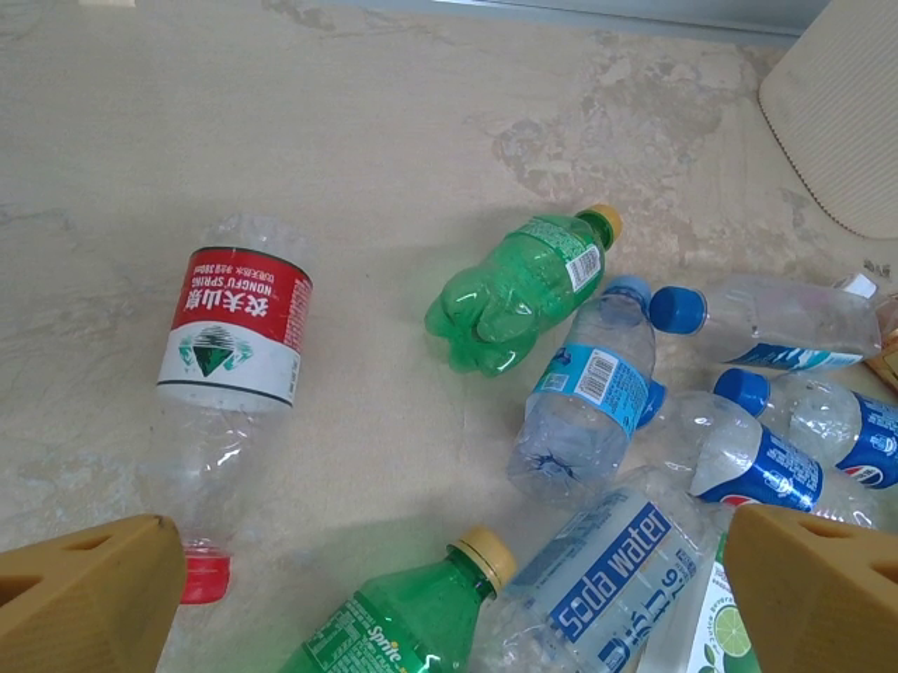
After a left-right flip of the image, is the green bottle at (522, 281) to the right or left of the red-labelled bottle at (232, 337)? left
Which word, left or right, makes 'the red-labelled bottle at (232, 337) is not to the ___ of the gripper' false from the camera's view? left
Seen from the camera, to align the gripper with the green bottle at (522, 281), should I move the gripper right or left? right
